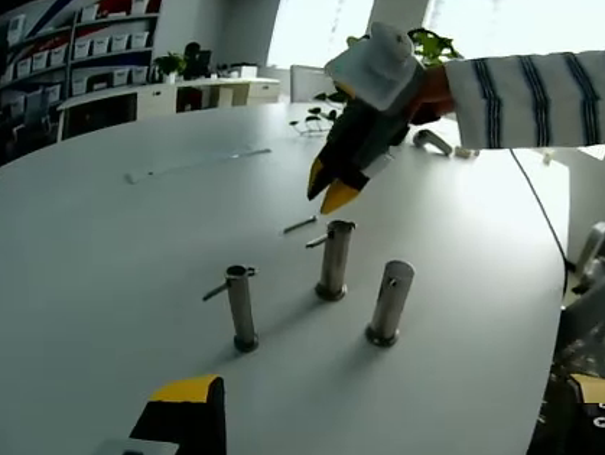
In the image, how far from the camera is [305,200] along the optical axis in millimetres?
422

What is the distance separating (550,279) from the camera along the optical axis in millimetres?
288

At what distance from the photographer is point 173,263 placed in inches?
11.07

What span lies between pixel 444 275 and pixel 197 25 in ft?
18.618

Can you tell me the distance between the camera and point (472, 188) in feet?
1.834

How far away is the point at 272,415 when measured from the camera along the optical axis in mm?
160

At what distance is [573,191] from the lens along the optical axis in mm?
1569

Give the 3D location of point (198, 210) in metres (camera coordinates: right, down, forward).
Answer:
(-0.135, -0.023, 0.377)

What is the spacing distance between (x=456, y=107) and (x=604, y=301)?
0.841 feet

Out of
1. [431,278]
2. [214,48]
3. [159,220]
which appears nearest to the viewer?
[431,278]

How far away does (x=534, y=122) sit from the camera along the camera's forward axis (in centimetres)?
21.6

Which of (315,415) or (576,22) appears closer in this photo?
(315,415)

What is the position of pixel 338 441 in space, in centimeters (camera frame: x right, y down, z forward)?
(1.3, 12.3, 14.6)

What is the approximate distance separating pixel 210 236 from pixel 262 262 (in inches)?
2.95

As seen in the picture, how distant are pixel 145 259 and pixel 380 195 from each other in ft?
1.132

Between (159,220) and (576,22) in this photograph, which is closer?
(159,220)

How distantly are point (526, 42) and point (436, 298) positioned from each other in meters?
2.518

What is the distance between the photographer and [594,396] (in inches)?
2.07

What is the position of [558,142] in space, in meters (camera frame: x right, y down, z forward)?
(0.240, -0.091, 0.212)

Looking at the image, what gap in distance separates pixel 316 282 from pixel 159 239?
18.4 centimetres

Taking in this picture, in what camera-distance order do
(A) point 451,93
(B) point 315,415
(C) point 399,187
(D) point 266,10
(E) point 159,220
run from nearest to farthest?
(B) point 315,415 → (A) point 451,93 → (E) point 159,220 → (C) point 399,187 → (D) point 266,10

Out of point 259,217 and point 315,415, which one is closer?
point 315,415

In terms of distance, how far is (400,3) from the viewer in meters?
2.207
